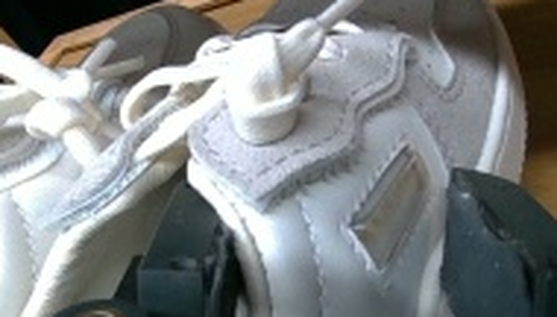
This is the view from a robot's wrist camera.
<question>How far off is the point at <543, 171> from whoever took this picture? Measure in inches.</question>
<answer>6.3 in from the camera.</answer>
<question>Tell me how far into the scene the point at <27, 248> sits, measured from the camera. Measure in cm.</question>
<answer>Approximately 9.8 cm.</answer>
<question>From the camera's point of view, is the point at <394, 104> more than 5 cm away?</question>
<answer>Yes</answer>
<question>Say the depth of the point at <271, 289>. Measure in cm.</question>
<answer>Maybe 8.0 cm.</answer>
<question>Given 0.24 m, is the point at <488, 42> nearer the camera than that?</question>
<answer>Yes</answer>
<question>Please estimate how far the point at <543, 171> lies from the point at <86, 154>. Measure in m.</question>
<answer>About 0.113 m apart.</answer>
